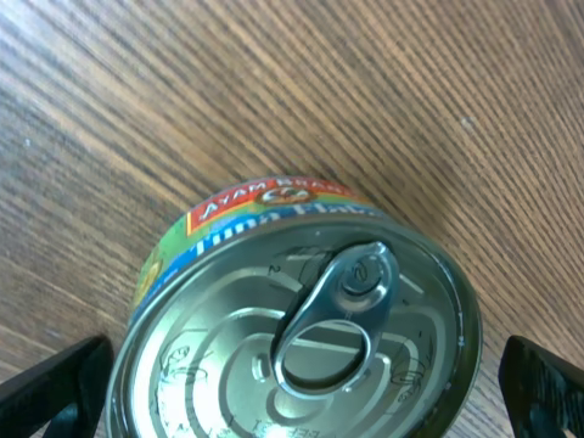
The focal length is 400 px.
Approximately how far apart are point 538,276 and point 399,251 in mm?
84

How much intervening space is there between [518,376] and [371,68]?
7.8 cm

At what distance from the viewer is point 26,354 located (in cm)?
9.6

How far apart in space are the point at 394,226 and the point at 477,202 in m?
0.052

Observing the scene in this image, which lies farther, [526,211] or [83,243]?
[526,211]

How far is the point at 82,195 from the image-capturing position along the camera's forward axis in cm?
8.7

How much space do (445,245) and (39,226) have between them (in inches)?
4.14

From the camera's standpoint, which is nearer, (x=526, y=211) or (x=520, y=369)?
(x=520, y=369)

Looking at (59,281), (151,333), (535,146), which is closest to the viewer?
(151,333)

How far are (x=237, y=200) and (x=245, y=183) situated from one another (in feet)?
0.033

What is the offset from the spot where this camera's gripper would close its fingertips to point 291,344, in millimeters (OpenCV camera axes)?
(-3, -9, -18)

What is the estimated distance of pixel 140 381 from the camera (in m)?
0.073

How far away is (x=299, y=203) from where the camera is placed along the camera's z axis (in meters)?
0.077

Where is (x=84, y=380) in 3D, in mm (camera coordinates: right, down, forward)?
(-46, 35, 88)

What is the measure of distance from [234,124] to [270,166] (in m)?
0.013

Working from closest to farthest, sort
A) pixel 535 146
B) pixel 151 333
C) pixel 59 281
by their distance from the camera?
pixel 151 333 → pixel 59 281 → pixel 535 146

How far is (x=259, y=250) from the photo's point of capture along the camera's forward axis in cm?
7.1

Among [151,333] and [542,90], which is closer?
[151,333]

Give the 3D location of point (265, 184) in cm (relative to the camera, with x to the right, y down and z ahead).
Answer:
(-0.6, -0.8, 8.9)

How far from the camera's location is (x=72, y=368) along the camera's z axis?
83 millimetres

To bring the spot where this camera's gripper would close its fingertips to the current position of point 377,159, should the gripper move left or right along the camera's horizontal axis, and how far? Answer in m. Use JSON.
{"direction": "right", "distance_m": 0.020}

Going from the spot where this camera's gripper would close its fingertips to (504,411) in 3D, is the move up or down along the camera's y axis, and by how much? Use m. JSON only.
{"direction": "down", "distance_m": 0.042}

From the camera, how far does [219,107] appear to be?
0.088 m

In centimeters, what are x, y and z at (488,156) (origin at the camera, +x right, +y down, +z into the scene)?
(5.6, -1.8, 10.9)

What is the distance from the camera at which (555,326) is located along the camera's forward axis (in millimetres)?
142

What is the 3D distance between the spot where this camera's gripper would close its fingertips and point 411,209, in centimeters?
5.0

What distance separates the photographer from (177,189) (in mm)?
92
